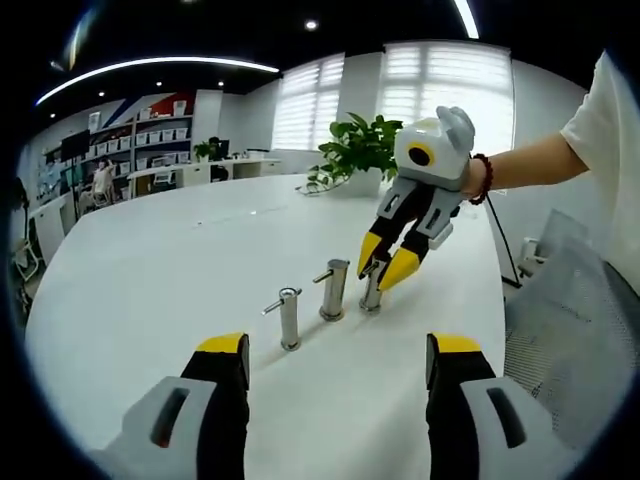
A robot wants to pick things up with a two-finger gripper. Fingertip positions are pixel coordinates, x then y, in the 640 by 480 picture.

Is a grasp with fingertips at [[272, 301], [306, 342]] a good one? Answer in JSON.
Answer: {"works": true}

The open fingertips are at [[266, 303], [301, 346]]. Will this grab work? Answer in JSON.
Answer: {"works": true}

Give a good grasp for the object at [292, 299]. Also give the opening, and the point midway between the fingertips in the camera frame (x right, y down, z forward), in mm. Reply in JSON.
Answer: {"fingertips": [[276, 309], [299, 332]], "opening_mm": 33, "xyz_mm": [-39, 64, 164]}

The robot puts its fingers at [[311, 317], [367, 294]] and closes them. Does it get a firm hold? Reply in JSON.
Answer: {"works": false, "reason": "slips"}

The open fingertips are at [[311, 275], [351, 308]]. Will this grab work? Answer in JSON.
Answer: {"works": true}

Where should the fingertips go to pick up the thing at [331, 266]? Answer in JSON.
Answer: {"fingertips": [[304, 294], [356, 287]]}

